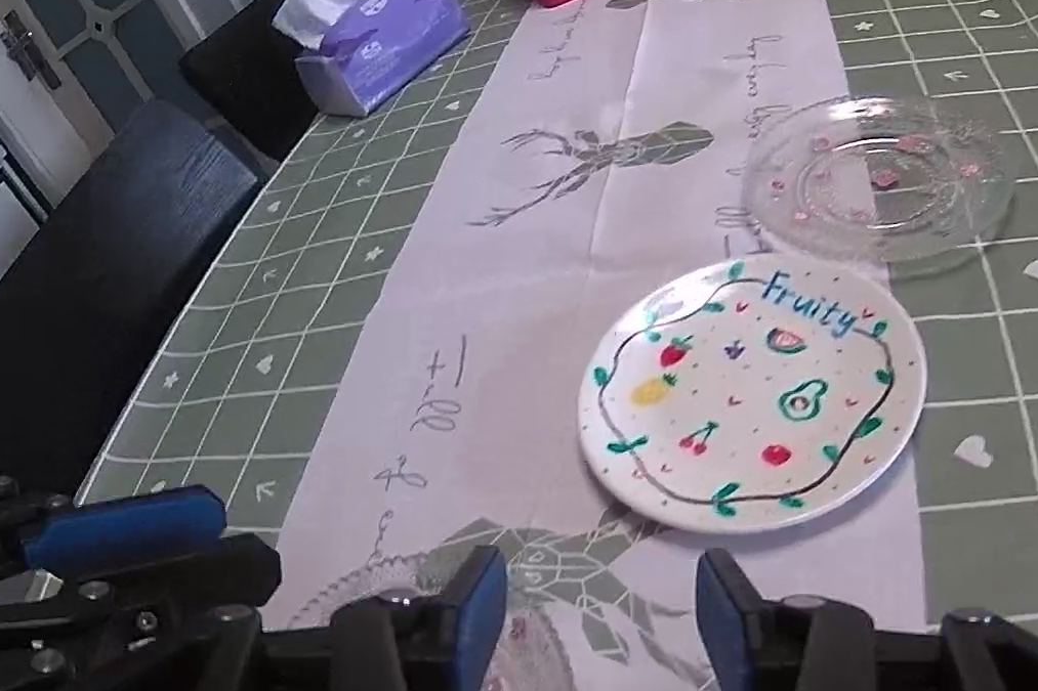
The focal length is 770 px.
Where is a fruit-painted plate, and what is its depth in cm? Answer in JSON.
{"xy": [748, 397], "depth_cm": 32.4}
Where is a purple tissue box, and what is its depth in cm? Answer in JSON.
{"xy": [396, 32], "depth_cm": 67.1}
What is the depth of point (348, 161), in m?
0.623
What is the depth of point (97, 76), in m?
1.505
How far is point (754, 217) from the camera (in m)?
0.403
